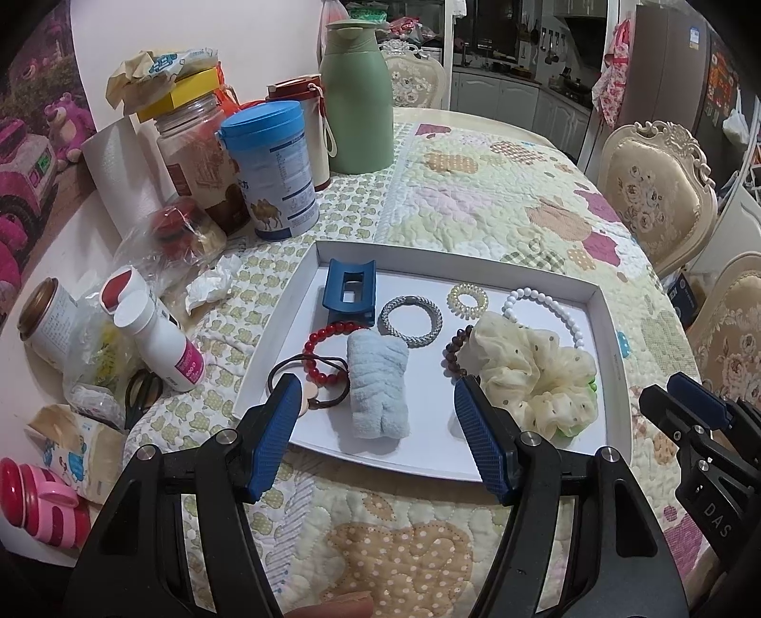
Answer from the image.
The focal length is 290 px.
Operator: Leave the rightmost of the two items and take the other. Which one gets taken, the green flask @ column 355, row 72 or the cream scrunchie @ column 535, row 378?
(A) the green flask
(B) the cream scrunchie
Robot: (A)
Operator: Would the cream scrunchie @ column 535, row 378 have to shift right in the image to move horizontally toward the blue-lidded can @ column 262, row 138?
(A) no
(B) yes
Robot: (A)
